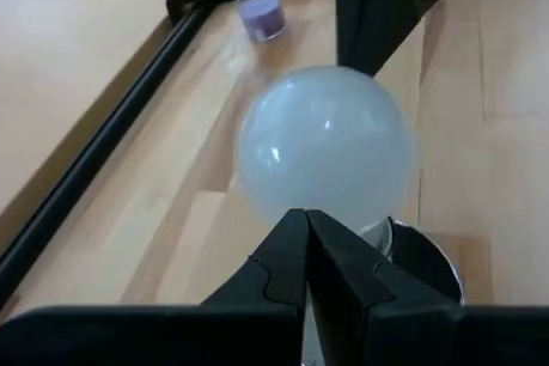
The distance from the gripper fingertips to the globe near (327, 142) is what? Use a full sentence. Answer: From the end effector fingertips to the globe near (327, 142) it is 0.027 m.
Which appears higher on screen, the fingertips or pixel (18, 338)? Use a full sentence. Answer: In the photo, the fingertips appear higher than pixel (18, 338).
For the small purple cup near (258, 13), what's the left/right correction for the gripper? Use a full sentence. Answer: The left-right offset of the small purple cup near (258, 13) with respect to the end effector is 0.025 m left.
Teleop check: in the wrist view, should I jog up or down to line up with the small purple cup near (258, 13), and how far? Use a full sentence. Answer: The tool-frame vertical offset from the gripper line to the small purple cup near (258, 13) comes out to 0.060 m up.
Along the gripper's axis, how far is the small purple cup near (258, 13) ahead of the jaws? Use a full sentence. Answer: The small purple cup near (258, 13) lies ahead of the gripper tips, along the gripper axis, by 0.364 m.
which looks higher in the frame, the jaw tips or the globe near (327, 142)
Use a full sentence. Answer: In the frame, the globe near (327, 142) appears higher than the jaw tips.
